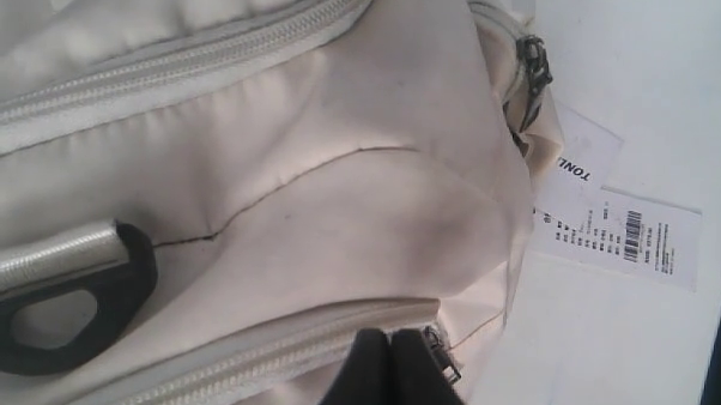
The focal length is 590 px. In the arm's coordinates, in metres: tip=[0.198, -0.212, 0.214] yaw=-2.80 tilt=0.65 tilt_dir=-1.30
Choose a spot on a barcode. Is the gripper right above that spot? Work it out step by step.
Barcode: pixel (635, 218)
Where the gripper would land: (364, 386)
Offset right in the picture ≈ 0.159 m
Offset up in the picture ≈ 0.095 m
Picture right, in the arm's axes = (cos(yaw), sin(yaw)) = (cos(-2.80), sin(-2.80)) = (-0.942, -0.335)
Picture up, in the arm's axes = (-sin(yaw), cos(yaw)) = (0.335, -0.942)
Move = offset right * picture right + offset up * picture up = 0.159 * (-0.942, -0.335) + 0.095 * (0.335, -0.942) = (-0.118, -0.143) m
New position = tip + move = (0.198, -0.212) + (-0.118, -0.143) = (0.080, -0.355) m
Distance to move = sqrt((-0.118)^2 + (-0.143)^2) = 0.185 m
Lined up (within 0.02 m)? 0.185 >= 0.02, so no
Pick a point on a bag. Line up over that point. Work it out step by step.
Bag: pixel (296, 143)
Where the gripper would land: (364, 386)
Offset right in the picture ≈ -0.021 m
Offset up in the picture ≈ 0.053 m
Picture right, in the arm's axes = (cos(yaw), sin(yaw)) = (cos(-2.80), sin(-2.80)) = (-0.942, -0.335)
Picture up, in the arm's axes = (-sin(yaw), cos(yaw)) = (0.335, -0.942)
Move = offset right * picture right + offset up * picture up = -0.021 * (-0.942, -0.335) + 0.053 * (0.335, -0.942) = (0.038, -0.043) m
New position = tip + move = (0.198, -0.212) + (0.038, -0.043) = (0.236, -0.255) m
Distance to move = sqrt(0.038^2 + (-0.043)^2) = 0.057 m
Lined up before the move (within 0.02 m)? 0.057 >= 0.02, so no
